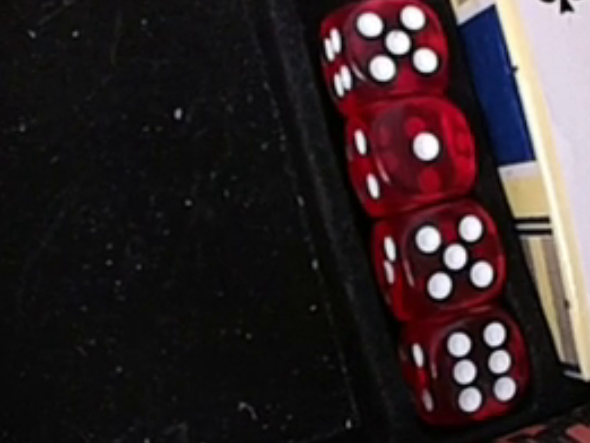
<question>Depth of the spot at pixel (315, 419) from the viewer (inches)?</question>
<answer>approximately 4.6 inches</answer>
<question>Estimate the distance from the camera to the spot at pixel (523, 419). [inches]</question>
<answer>approximately 4.4 inches</answer>
<question>Distance between the spot at pixel (87, 105) and the spot at pixel (161, 294) please
[inches]</question>
<answer>approximately 1.2 inches</answer>
